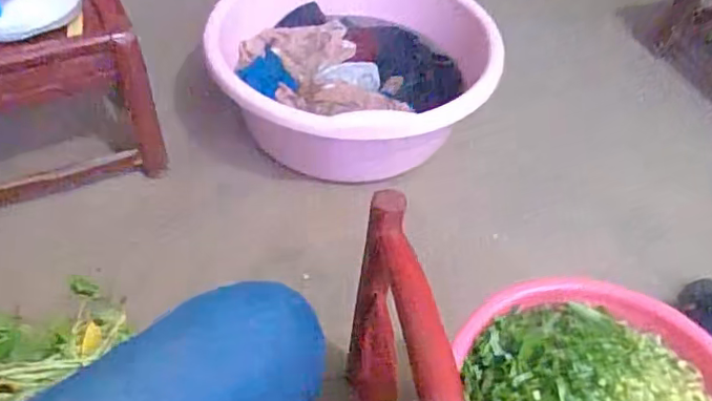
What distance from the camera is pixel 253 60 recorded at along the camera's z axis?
1.167 metres

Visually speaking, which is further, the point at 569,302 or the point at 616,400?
the point at 569,302

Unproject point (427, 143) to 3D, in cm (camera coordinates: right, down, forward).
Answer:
(13.0, -10.4, 110.7)

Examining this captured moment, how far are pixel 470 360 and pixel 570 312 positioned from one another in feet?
0.376

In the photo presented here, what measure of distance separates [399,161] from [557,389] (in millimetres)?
675

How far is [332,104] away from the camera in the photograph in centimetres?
113.8

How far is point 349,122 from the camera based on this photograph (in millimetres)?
980

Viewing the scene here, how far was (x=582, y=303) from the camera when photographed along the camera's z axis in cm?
61.4

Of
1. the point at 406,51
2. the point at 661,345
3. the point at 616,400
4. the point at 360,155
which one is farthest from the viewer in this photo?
the point at 406,51

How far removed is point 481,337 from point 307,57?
2.690ft

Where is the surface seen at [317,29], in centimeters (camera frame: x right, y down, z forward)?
(-8.0, -35.1, 125.1)

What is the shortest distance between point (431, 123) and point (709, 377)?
0.558m

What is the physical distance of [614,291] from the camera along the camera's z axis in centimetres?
63.2

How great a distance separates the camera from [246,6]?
1353 millimetres

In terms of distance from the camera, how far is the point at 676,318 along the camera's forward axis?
598 mm

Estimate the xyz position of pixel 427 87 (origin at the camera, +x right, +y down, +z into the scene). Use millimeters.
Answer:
(151, -238, 1289)

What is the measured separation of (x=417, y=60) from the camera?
4.157 ft

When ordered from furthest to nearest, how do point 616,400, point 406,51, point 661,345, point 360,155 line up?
point 406,51 > point 360,155 > point 661,345 > point 616,400

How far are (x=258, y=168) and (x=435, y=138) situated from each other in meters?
0.335

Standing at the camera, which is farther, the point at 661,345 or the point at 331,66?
the point at 331,66

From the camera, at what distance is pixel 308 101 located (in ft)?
3.693

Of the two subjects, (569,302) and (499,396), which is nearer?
(499,396)

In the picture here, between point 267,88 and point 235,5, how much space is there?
34.7 cm
